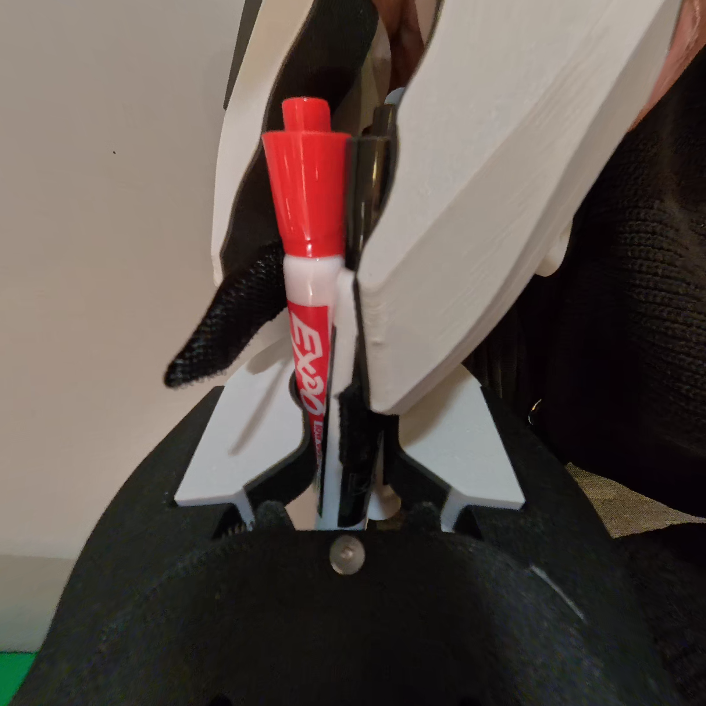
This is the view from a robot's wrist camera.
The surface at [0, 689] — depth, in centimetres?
I'd say 18.9 centimetres.
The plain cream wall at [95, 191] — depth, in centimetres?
About 13.7 centimetres from the camera.
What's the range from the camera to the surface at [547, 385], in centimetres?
It's 23.4 centimetres away.
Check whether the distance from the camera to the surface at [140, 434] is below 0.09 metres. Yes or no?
No
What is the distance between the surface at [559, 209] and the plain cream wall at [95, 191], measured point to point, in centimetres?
18.4 centimetres
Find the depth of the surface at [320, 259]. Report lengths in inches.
About 2.6 inches.
